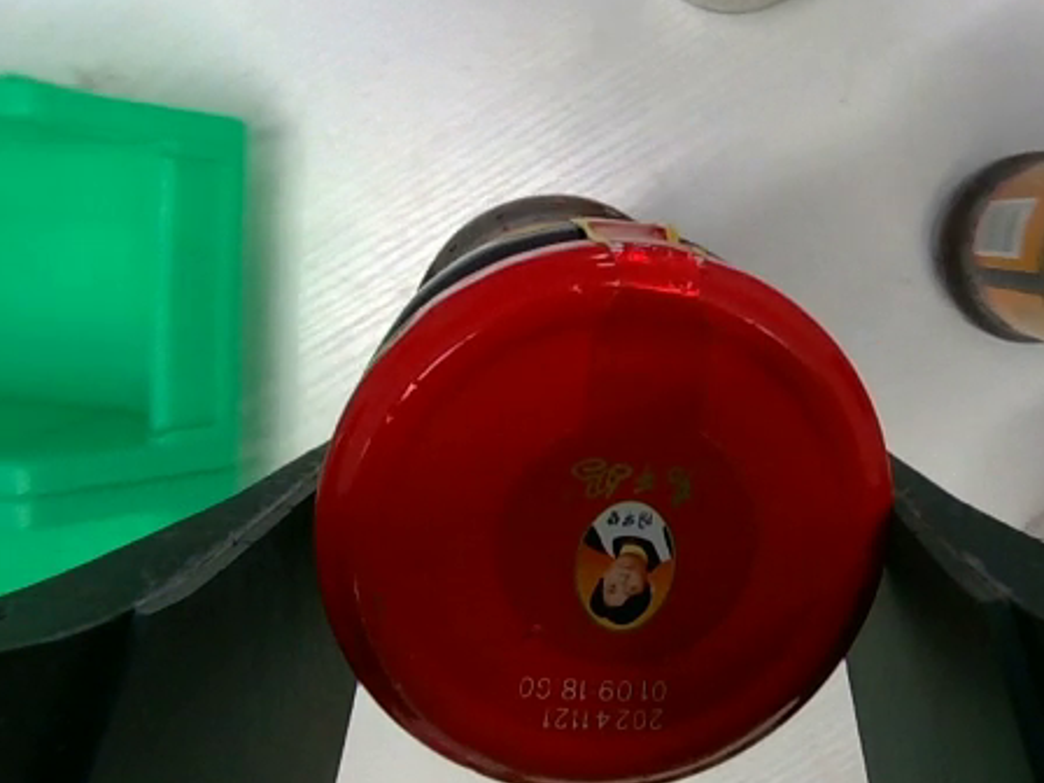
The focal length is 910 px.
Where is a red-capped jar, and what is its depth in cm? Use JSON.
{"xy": [602, 506], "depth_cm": 9.9}
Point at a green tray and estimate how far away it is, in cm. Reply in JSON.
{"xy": [75, 220], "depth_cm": 33.0}
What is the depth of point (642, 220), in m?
0.330
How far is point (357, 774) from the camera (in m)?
0.359
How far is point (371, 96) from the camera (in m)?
0.326
